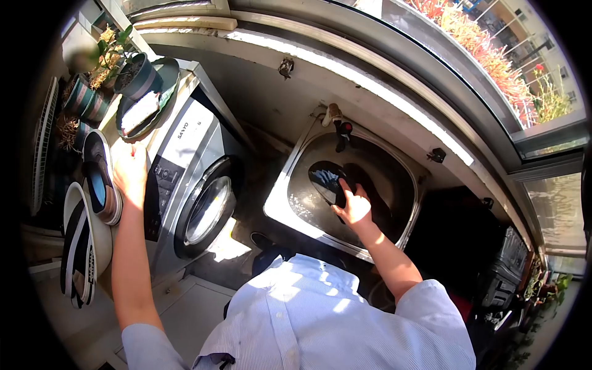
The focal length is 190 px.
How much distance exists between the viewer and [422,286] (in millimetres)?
288

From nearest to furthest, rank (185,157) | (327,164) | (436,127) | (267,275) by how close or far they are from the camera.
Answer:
(436,127), (267,275), (185,157), (327,164)

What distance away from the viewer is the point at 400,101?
0.280 m

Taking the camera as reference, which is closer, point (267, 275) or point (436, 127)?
point (436, 127)

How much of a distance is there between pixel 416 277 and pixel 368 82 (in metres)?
0.412

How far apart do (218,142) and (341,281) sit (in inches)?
21.00

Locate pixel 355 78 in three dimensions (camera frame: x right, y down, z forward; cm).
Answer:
(8.1, -18.5, 27.3)

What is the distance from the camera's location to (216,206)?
32.96 inches

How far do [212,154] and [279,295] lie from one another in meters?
0.458

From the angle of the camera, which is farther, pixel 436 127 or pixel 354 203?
pixel 354 203

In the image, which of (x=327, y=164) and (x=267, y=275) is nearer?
(x=267, y=275)

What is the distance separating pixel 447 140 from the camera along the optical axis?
28.4 cm

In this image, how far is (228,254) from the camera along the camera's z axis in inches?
48.52

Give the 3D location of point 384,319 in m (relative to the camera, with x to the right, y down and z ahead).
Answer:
(0.112, 0.189, 0.211)

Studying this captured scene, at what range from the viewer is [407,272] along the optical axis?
0.356 meters

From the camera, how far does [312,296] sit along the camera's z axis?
0.286m

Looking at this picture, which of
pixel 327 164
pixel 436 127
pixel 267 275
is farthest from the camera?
pixel 327 164

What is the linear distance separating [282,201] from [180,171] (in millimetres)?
310

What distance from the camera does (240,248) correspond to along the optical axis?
48.42 inches

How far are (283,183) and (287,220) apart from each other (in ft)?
0.365

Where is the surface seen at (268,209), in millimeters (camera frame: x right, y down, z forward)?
(-115, 62, 559)

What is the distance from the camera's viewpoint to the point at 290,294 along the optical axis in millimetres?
283

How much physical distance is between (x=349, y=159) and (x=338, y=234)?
0.282 metres
